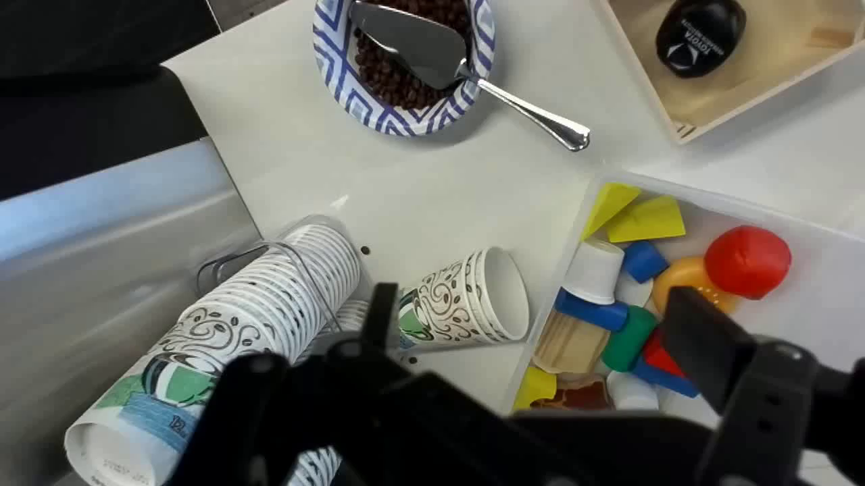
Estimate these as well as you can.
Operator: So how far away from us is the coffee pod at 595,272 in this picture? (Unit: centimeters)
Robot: 42.7 cm
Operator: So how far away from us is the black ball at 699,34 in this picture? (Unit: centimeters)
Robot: 34.0 cm
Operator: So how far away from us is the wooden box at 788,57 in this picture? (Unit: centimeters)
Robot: 36.9 cm
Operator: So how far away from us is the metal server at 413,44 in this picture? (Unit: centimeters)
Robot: 40.6 cm
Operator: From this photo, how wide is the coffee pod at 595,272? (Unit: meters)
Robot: 0.042 m
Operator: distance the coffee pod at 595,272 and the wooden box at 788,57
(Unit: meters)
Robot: 0.213 m
